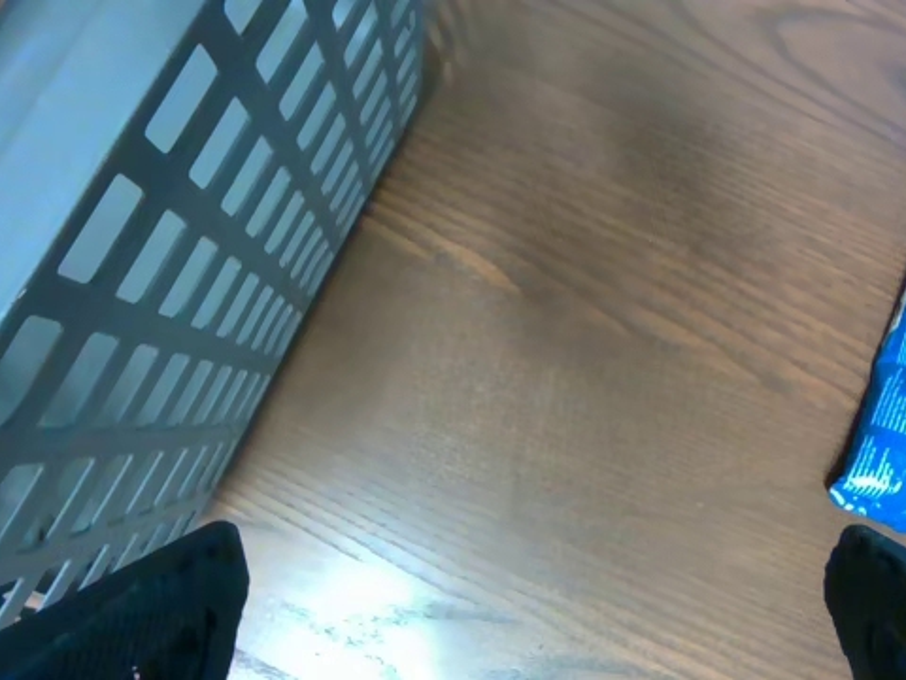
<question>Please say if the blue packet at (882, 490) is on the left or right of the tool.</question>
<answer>right</answer>
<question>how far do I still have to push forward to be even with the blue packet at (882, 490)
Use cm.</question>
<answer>21.7 centimeters</answer>
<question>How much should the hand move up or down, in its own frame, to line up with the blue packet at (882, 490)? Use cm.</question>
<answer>down: 16.7 centimeters</answer>
